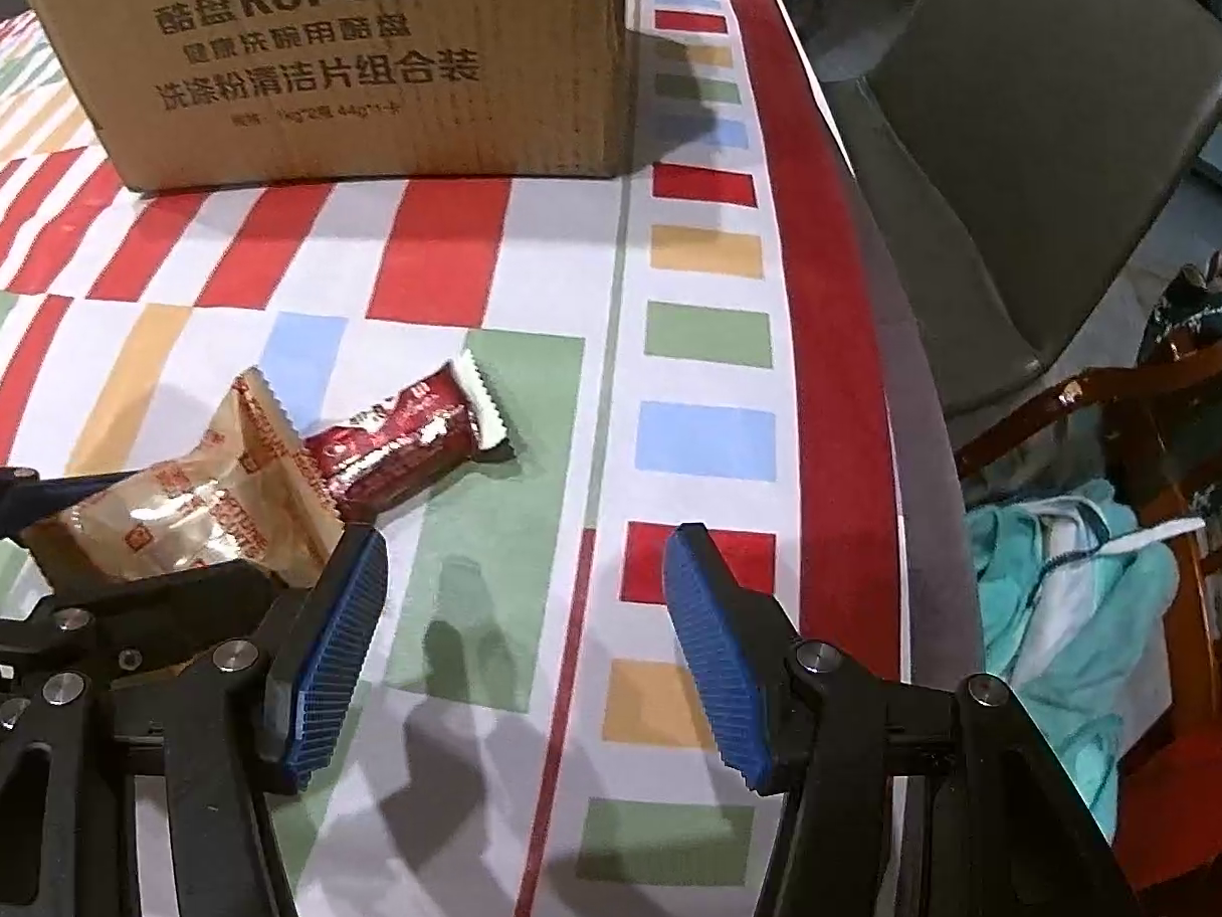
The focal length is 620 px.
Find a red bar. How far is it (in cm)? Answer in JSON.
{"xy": [405, 446], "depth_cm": 15.7}
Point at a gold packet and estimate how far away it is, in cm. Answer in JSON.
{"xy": [194, 512], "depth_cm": 12.5}
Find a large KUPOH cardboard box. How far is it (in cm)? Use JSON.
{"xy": [355, 29], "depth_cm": 17.8}
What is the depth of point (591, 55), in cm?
18.1
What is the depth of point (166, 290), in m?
0.219
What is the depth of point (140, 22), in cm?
17.0
